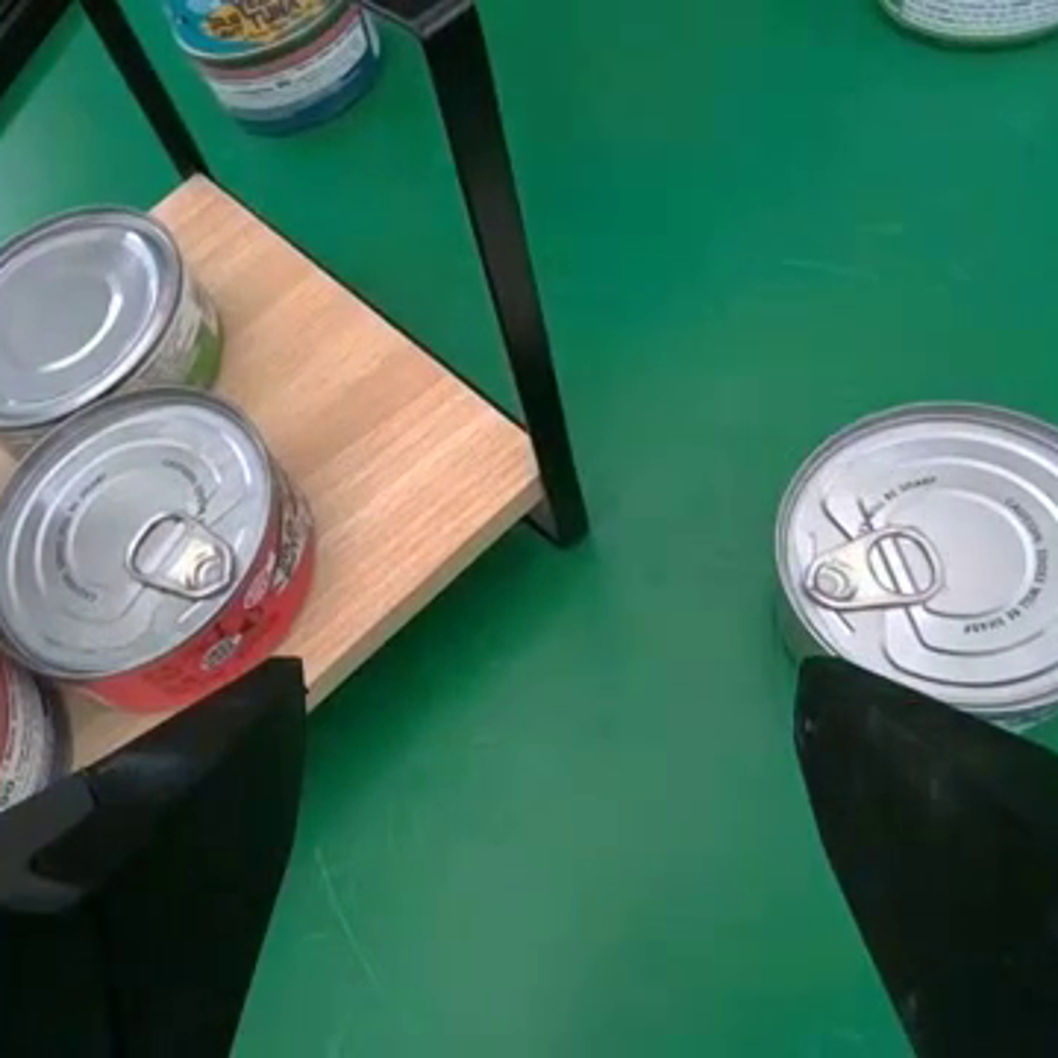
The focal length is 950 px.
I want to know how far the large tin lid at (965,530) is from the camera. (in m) The camera sees the large tin lid at (965,530) at a depth of 0.240 metres.
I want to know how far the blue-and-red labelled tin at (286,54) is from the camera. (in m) The camera sees the blue-and-red labelled tin at (286,54) at a depth of 0.388 metres.
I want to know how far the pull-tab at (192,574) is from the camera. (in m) The camera sees the pull-tab at (192,574) at a depth of 0.240 metres.
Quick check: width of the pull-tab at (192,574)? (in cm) Edge to edge, the pull-tab at (192,574) spans 2.0 centimetres.
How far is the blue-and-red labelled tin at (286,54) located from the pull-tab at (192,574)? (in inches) The distance from the blue-and-red labelled tin at (286,54) to the pull-tab at (192,574) is 10.0 inches.
